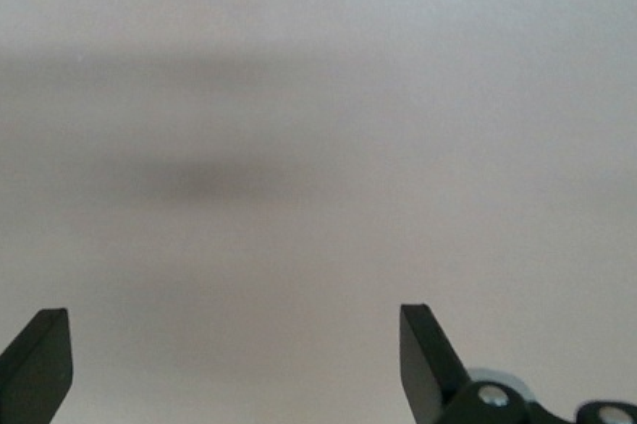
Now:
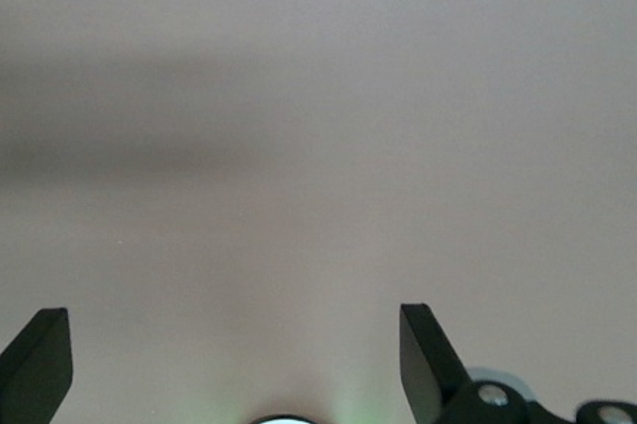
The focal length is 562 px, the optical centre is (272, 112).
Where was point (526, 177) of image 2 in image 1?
out of view
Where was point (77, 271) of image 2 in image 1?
[89, 405]
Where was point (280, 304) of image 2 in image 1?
out of view
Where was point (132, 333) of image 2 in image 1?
out of view
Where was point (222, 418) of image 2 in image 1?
out of view
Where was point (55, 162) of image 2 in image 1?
[69, 271]
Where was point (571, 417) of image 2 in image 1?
on the gripper
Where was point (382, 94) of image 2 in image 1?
[501, 214]
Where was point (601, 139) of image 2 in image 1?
out of view
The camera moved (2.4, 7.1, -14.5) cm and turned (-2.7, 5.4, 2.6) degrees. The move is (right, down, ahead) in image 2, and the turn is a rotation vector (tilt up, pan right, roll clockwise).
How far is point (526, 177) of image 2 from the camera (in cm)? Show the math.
Match in image 1: out of view, so can't triangulate
Estimated depth ≈ 62.6 cm
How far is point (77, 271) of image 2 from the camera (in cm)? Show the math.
Match in image 1: (89, 405)
Lens distortion: small
Without the rotation = (89, 405) rotated by (2.7, -5.4, -2.6) degrees = (47, 391)
Shift in y = 391 - 271 = 120 px
Pixels from centre = 391 - 112 = 279 px
Depth = (focal length · move down - pixels from centre · move ahead) / shift = (562 · 7.1 - 279 · (-14.5)) / 120 = (3990.2 - (-4045.5)) / 120 = 8035.7 / 120 = 67.0 cm
